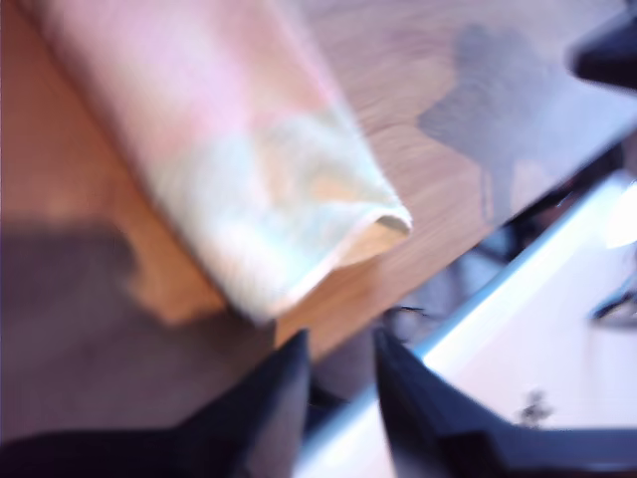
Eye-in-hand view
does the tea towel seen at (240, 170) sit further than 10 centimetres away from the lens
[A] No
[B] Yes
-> B
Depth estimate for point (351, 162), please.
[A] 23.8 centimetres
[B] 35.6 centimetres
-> A
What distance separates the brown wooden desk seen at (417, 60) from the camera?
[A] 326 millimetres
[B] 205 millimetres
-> A
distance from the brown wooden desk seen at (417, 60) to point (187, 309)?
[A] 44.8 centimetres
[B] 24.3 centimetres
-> B
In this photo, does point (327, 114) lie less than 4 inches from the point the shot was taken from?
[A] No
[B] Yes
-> A
